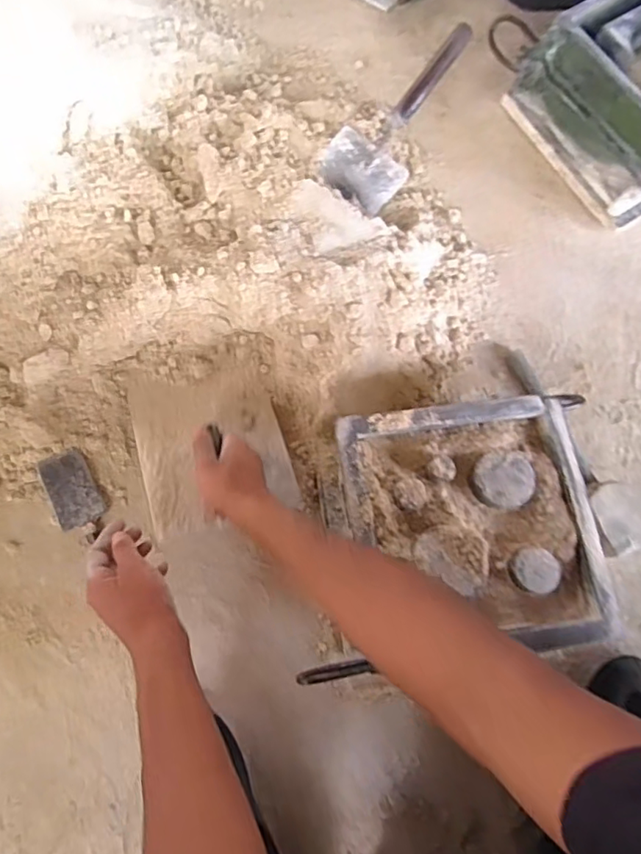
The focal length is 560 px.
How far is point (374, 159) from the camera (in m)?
0.670
